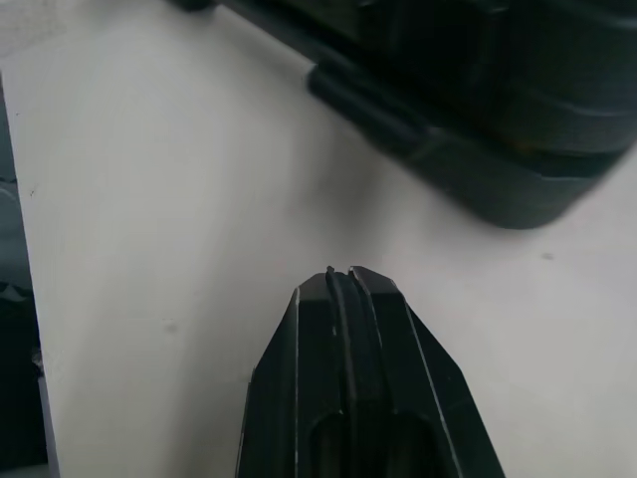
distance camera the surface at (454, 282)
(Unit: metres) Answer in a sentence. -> The distance between the lens and the surface at (454, 282) is 0.103 metres.
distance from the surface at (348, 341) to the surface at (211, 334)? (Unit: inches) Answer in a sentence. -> The surface at (211, 334) lies at a distance from the surface at (348, 341) of about 2.1 inches.
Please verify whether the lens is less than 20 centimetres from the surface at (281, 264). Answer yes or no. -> Yes.
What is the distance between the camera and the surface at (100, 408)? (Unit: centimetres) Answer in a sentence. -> The camera is separated from the surface at (100, 408) by 10.0 centimetres.
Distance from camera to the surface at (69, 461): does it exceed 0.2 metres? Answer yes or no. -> No.
